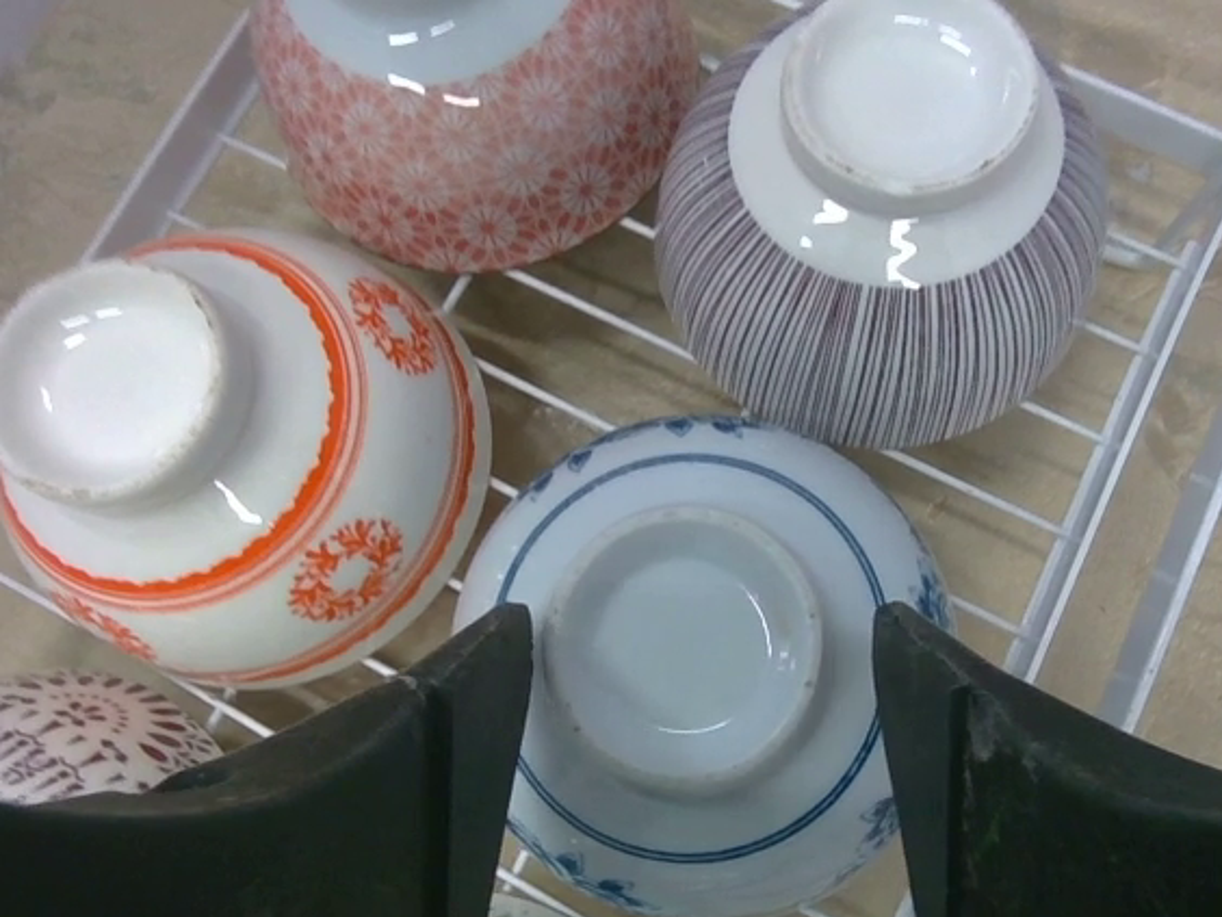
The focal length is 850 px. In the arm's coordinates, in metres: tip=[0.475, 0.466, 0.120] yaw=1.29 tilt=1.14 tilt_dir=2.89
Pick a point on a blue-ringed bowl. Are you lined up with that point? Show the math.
Blue-ringed bowl: at (694, 653)
Spot straight below the gripper: (701, 623)
Offset right in the image ≈ -0.001 m
Offset up in the image ≈ -0.006 m
Image right, in the arm's axes = (cos(yaw), sin(yaw)) = (cos(1.29), sin(1.29)) = (0.277, 0.961)
Image up, in the arm's axes = (-sin(yaw), cos(yaw)) = (-0.961, 0.277)
Move = offset right * image right + offset up * image up = -0.001 * (0.277, 0.961) + (-0.006) * (-0.961, 0.277) = (0.005, -0.003) m
Target = tip + move = (0.475, 0.466) + (0.005, -0.003) = (0.480, 0.463) m
Length of the move = sqrt(0.005^2 + (-0.003)^2) = 0.006 m
Lined up (within 0.02 m)? 0.006 < 0.02, so yes
